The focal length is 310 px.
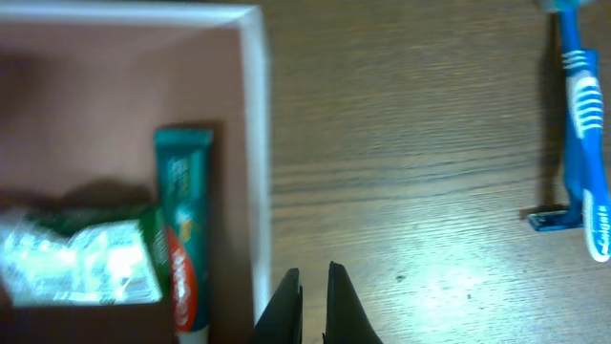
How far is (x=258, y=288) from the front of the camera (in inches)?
8.33

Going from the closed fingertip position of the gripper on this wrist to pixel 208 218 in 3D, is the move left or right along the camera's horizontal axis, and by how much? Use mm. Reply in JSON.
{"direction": "left", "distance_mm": 60}

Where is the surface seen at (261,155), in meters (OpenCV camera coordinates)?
(-0.026, -0.010, 0.192)

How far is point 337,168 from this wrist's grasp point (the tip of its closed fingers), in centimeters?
11.1

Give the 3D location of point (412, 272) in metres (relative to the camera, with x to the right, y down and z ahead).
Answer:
(0.077, 0.071, 0.216)

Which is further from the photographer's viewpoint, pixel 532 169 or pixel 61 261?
pixel 532 169

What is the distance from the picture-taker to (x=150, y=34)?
6.86 inches

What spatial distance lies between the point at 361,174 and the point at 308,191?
3.5 centimetres

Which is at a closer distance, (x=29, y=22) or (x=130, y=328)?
(x=29, y=22)

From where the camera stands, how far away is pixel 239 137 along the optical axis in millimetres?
189

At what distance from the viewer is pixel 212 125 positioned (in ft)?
0.61

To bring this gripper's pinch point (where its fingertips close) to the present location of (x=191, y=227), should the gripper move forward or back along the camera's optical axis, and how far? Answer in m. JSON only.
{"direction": "forward", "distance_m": 0.090}

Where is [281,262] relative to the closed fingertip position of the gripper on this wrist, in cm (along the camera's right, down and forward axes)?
(-1.4, 2.7, 11.4)

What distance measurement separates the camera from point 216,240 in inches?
7.98

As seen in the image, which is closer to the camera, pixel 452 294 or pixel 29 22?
pixel 29 22

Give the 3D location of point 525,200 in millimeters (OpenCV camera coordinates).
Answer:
(152, 20, 209)

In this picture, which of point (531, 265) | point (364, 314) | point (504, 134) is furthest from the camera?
point (531, 265)

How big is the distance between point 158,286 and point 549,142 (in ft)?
0.86

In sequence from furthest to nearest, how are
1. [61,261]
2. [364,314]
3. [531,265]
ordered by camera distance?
[531,265], [61,261], [364,314]

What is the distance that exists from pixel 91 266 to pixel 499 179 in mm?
256

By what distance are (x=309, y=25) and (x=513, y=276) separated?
0.731 ft

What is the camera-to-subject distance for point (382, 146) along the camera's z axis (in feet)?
0.64

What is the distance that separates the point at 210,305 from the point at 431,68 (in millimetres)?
210

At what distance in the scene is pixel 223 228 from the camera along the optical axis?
0.660 ft

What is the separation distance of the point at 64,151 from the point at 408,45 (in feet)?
0.71

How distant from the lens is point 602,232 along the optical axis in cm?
18.5

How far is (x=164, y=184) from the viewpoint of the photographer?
184 mm
